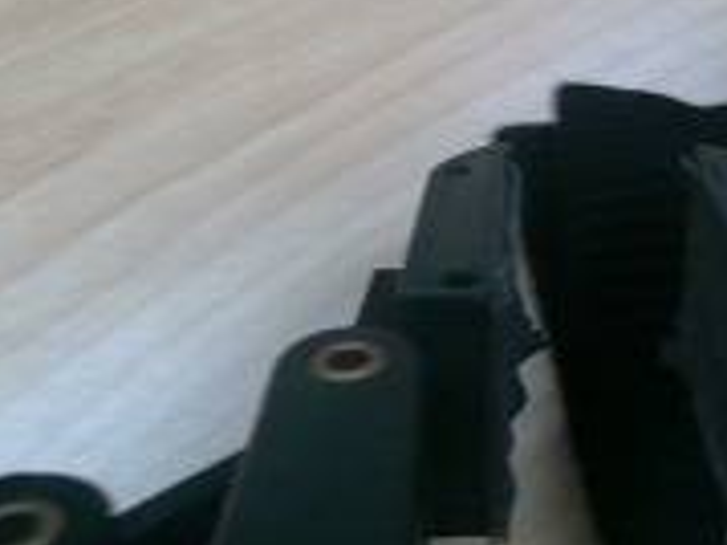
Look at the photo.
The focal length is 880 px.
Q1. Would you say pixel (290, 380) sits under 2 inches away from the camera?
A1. Nope

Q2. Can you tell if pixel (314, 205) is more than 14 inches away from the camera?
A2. Nope

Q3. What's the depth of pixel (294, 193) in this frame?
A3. The camera is 5.9 inches from pixel (294, 193).

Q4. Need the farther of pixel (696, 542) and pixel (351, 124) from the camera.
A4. Pixel (351, 124) is deeper.

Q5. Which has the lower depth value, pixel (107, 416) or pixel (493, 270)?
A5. Pixel (493, 270) is closer.

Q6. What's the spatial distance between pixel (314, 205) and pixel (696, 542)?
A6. My estimate is 3.1 inches.

